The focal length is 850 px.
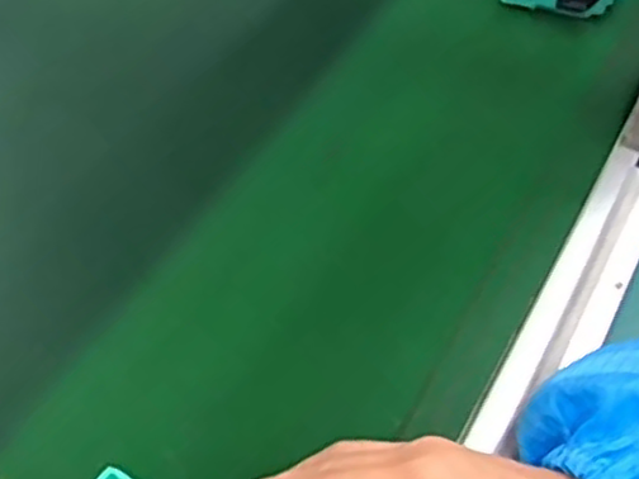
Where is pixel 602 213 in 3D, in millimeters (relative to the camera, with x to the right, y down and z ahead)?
(154, -14, 451)

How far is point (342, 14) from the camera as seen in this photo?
0.585 metres

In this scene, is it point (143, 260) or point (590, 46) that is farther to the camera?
point (143, 260)

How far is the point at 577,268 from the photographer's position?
0.433 m

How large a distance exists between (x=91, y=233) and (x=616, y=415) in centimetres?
52.6

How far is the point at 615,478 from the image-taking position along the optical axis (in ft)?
1.002

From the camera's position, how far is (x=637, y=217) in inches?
17.64

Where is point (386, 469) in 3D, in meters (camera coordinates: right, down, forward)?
(0.024, 0.081, 0.298)

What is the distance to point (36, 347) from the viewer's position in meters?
0.768

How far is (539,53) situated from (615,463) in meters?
0.307

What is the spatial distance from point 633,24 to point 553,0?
0.202 feet

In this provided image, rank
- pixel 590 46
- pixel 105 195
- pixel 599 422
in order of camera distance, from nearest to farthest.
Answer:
pixel 599 422 → pixel 590 46 → pixel 105 195

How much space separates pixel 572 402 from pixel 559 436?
19 mm

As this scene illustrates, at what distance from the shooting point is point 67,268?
748 millimetres

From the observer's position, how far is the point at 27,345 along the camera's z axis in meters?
0.769

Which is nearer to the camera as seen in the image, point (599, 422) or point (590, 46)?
point (599, 422)

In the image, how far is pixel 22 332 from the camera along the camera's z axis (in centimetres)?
76.8

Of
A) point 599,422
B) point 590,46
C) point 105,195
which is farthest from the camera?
point 105,195

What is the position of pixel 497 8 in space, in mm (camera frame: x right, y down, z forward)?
(120, -156, 566)

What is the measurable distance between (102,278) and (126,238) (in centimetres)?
4.3

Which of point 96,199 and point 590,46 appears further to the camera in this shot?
point 96,199

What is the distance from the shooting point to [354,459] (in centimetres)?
31.6

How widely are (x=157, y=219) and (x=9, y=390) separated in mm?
209
